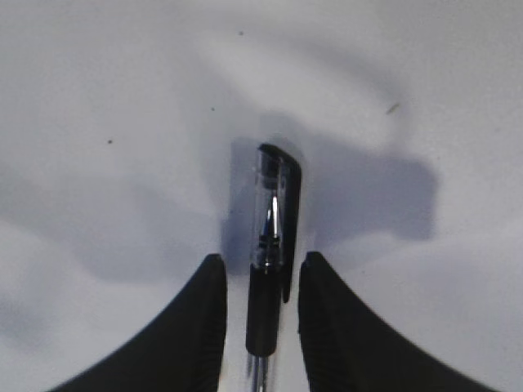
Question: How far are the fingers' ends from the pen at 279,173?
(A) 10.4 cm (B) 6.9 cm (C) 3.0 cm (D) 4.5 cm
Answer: (C)

